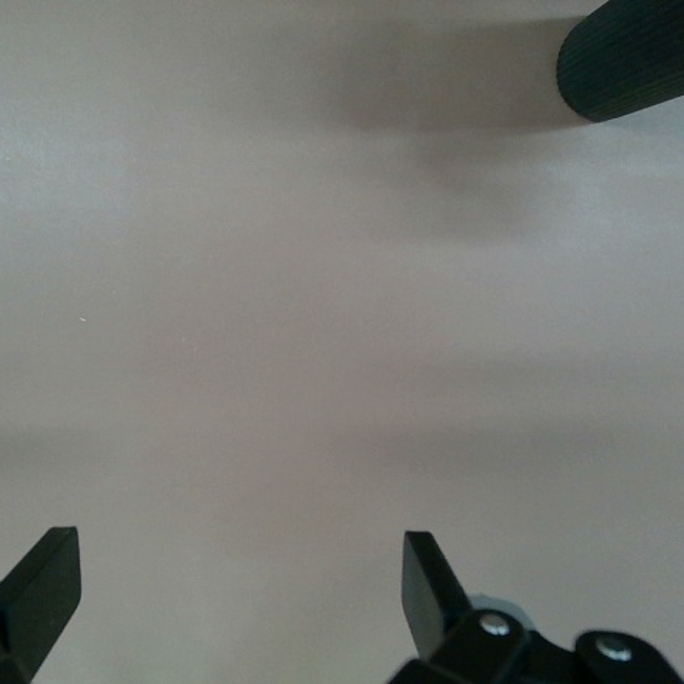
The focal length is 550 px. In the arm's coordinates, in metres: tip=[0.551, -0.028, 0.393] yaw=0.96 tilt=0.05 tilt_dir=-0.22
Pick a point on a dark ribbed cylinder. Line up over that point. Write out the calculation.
Dark ribbed cylinder: pixel (641, 53)
Going straight down, the gripper lands at: (261, 341)
Offset right in the image ≈ 0.282 m
Offset up in the image ≈ 0.227 m
Image right, in the arm's axes = (cos(yaw), sin(yaw)) = (cos(0.96), sin(0.96)) = (0.574, 0.819)
Image up, in the arm's axes = (-sin(yaw), cos(yaw)) = (-0.819, 0.574)
Move = offset right × image right + offset up × image up = 0.282 × (0.574, 0.819) + 0.227 × (-0.819, 0.574) = (-0.024, 0.361) m
New position = tip + move = (0.551, -0.028) + (-0.024, 0.361) = (0.527, 0.333) m
Distance to move = √((-0.024)² + 0.361²) = 0.362 m
Lined up before moving (within 0.02 m)? 0.362 ≥ 0.02, so no
